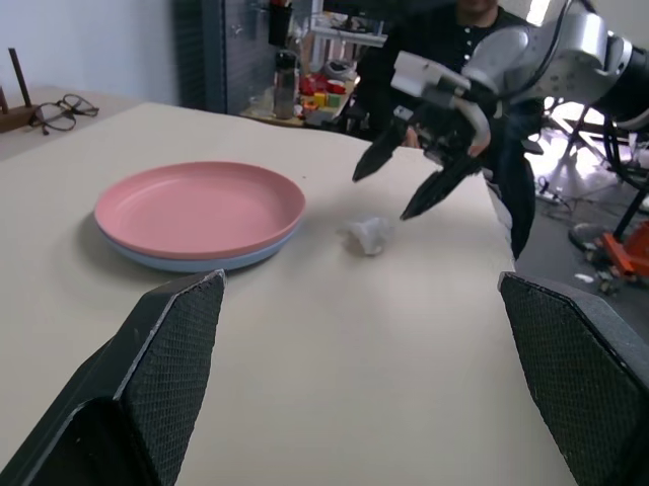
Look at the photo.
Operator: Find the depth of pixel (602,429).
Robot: about 6.5 cm
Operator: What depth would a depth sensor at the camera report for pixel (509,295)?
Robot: about 10.0 cm
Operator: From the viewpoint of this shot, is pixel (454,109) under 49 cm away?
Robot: yes
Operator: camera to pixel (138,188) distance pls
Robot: about 41.1 cm
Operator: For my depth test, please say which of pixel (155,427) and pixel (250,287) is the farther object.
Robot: pixel (250,287)
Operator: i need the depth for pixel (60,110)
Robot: about 63.1 cm
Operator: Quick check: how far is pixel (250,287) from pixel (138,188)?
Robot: about 18.2 cm
